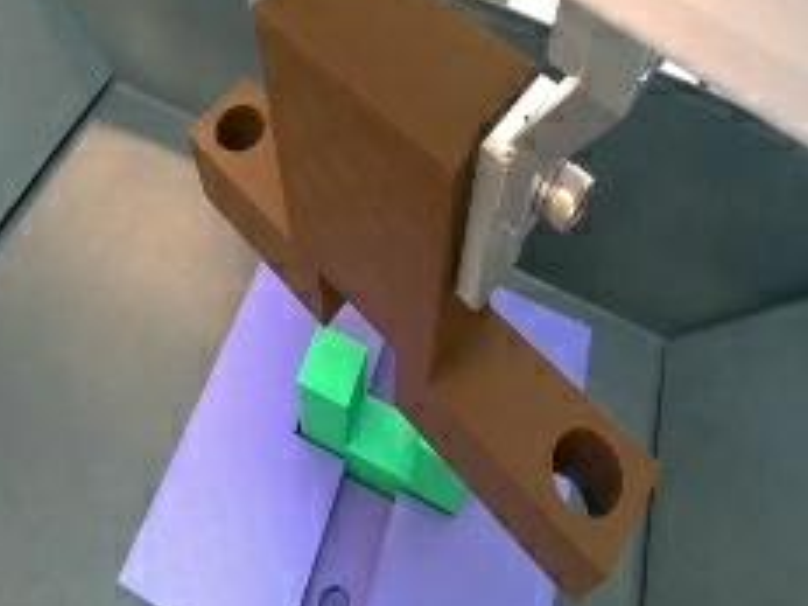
From this photo, how wide is the green block located at (330, 376) (centimeters)? A rough figure will do. 3 centimetres
What's the depth of the green block located at (330, 376) in this frame (centimeters)? A rough figure will do. 30 centimetres
